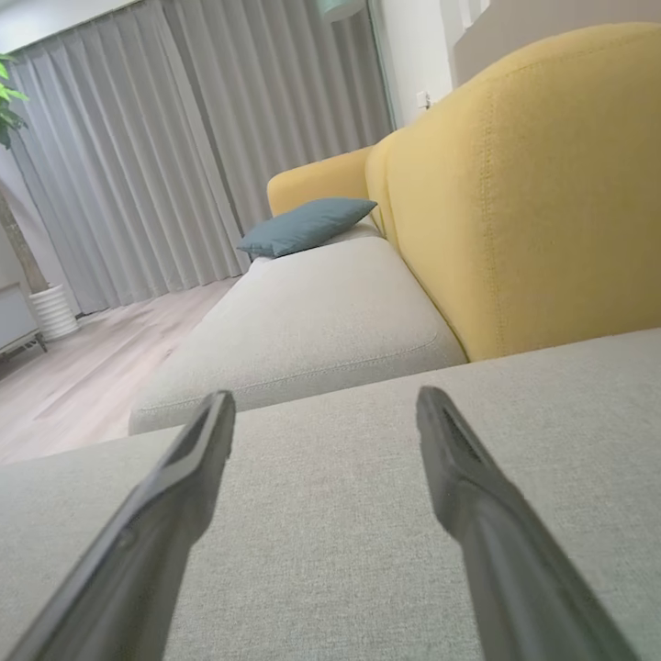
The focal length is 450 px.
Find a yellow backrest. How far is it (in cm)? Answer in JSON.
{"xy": [561, 168], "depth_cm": 50.0}
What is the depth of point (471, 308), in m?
0.640
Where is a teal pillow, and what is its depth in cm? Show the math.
Pixel: (296, 230)
Endpoints: (248, 252), (368, 200)
Size in pixels = sqrt((368 - 248)^2 + (252 - 200)^2) = 131 px
True size ≈ 52.7 cm
Distance = focal length * true size / size in pixels = 450 * 52.7 / 131 = 181.0 cm
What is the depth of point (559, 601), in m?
0.061
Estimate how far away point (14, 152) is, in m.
3.620
